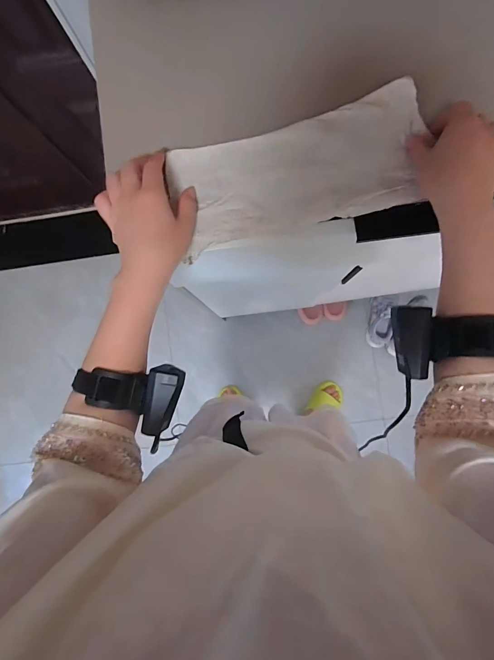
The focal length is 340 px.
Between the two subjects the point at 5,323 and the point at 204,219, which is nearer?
the point at 204,219

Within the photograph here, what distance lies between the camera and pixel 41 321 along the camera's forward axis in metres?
1.49

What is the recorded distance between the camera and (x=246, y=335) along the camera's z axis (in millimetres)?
1419

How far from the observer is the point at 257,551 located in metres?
0.24

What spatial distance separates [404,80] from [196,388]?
3.880 ft

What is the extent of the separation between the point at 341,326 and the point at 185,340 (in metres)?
0.64

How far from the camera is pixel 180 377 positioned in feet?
1.15

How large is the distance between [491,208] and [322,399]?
1049mm

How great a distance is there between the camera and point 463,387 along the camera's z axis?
0.30 meters

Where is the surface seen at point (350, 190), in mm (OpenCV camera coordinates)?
(117, -158, 392)

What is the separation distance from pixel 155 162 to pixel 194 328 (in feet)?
3.30

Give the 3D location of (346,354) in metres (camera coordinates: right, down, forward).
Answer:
(0.411, 0.100, 1.423)

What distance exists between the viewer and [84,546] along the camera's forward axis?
239 mm

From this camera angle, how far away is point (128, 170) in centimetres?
36.0

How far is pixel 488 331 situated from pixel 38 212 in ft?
5.53

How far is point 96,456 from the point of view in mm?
321

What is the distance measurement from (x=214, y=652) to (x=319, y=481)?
0.618ft

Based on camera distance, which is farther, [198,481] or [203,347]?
[203,347]

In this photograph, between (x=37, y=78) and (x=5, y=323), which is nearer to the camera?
(x=37, y=78)

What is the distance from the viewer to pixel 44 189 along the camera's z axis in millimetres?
1344

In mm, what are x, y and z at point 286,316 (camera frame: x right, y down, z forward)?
(164, -55, 1424)

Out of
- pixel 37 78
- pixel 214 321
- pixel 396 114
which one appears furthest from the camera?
pixel 214 321

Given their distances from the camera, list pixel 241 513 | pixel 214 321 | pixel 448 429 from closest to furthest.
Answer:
pixel 241 513, pixel 448 429, pixel 214 321
